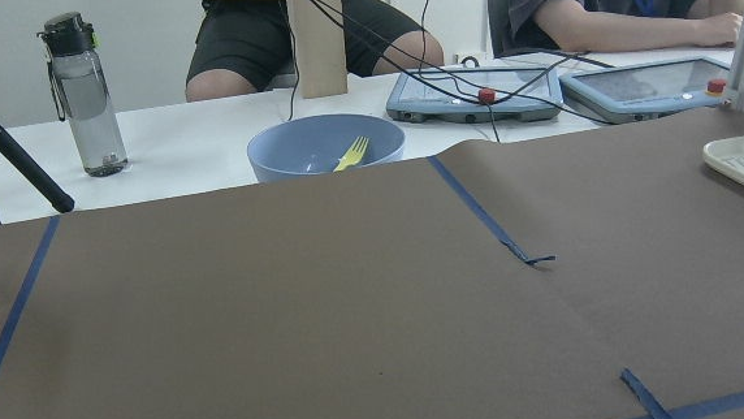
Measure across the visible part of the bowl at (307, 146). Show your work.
Physical size ~ 17.6 cm
Edge pixels: (249, 154), (402, 132)
Size in the image = sqrt((402 - 249)**2 + (154 - 132)**2) = 155 px
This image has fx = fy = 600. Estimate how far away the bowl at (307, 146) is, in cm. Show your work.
Depth = focal length * physical size / size in the image = 600 * 17.6 / 155 = 68.1 cm
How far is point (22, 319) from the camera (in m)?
0.503
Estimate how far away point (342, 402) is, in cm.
37.8
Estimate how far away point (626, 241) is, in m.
0.416
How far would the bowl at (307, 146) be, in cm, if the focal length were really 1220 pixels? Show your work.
Depth = focal length * physical size / size in the image = 1220 * 17.6 / 155 = 138.5 cm
